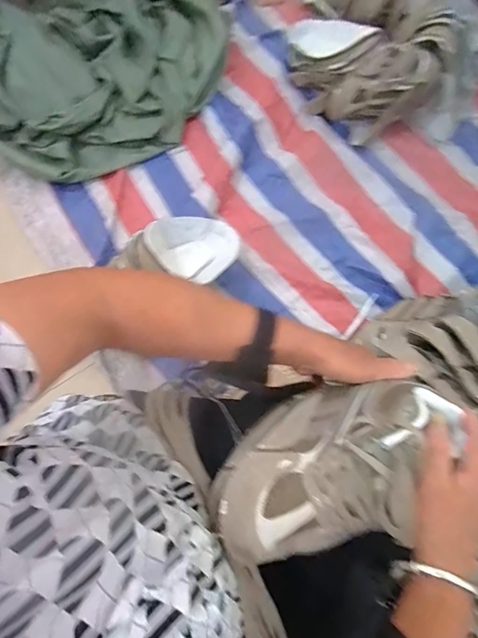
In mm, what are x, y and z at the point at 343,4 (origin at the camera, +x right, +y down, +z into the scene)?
(267, -800, 910)

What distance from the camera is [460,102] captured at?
89.1cm

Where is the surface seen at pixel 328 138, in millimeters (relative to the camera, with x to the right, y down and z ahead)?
(226, -453, 901)

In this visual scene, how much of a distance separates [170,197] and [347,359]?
0.676 meters

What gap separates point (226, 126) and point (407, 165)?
0.458 metres

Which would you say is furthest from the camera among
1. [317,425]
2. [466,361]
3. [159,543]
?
[466,361]

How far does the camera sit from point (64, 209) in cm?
88.4

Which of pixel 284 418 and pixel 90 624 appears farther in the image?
pixel 284 418

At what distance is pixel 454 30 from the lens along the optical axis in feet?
2.634

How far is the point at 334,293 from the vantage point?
2.746 feet

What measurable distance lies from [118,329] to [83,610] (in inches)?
6.71

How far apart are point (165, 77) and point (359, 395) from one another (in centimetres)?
92.4

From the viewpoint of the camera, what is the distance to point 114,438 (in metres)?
0.364

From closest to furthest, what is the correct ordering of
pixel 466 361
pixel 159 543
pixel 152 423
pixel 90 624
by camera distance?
pixel 90 624 < pixel 159 543 < pixel 152 423 < pixel 466 361

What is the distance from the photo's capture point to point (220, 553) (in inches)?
11.83

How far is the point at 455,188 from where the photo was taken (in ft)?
2.884

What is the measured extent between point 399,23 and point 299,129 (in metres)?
0.365

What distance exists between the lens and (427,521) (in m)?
0.273

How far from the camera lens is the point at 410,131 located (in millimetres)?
901

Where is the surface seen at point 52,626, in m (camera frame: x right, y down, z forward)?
(-0.090, 0.148, 0.172)

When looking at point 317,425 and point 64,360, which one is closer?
point 64,360

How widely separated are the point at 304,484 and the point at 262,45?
1094mm

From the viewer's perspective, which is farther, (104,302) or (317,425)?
(317,425)
